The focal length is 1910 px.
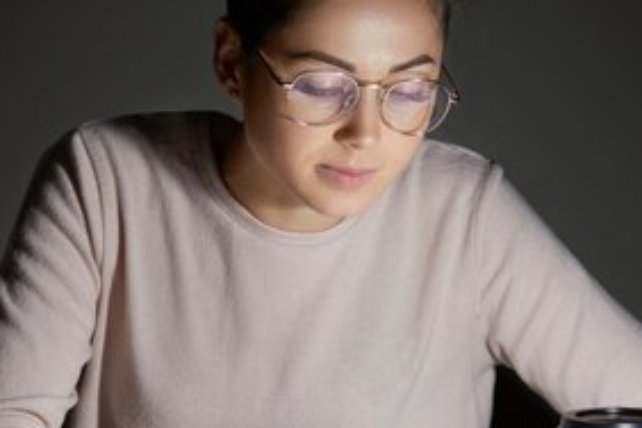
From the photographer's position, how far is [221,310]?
88.3 inches

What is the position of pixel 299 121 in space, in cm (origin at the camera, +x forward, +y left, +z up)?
(202, 2, 10)

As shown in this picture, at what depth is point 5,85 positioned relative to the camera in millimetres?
3482

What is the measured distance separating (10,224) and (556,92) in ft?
3.35

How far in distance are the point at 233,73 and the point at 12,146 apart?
1.41 meters

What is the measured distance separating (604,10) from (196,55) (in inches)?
29.2

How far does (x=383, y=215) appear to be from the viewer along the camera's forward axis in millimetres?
2290

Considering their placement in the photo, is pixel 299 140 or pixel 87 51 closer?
pixel 299 140

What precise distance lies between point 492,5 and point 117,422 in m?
1.49

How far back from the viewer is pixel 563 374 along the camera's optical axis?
2192 mm

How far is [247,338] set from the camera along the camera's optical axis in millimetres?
2231

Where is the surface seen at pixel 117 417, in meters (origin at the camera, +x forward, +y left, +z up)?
(2.23, 0.24, -0.24)

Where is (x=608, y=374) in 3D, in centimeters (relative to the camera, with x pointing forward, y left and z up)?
(216, -33, -18)

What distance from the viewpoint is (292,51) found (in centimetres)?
202

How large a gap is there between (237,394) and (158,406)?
93 mm

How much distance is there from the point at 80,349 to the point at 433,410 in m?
0.43

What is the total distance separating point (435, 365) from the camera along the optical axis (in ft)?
7.47

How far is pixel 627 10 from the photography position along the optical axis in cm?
347

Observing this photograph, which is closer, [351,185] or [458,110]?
[351,185]

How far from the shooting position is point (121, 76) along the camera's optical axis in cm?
348

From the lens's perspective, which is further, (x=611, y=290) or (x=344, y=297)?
(x=611, y=290)
